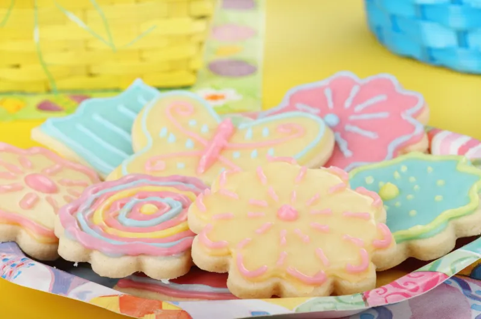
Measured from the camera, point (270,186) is 13.8 in away.
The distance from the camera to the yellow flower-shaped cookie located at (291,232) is 13.1 in.
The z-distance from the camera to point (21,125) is 18.9 in.
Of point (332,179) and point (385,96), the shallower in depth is point (332,179).
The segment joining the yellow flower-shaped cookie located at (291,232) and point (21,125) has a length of 7.9 in.
